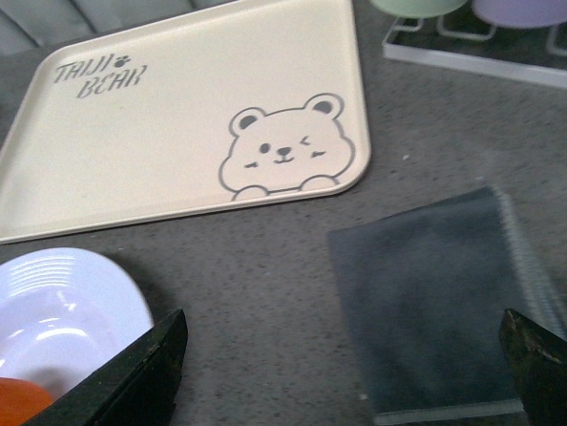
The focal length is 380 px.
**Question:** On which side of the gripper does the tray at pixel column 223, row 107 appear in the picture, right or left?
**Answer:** left

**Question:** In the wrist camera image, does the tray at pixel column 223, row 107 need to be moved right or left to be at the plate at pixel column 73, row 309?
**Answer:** left

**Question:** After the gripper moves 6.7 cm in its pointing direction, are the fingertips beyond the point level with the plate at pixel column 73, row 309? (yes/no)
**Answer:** no

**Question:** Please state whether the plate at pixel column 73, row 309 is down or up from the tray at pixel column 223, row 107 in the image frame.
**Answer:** down

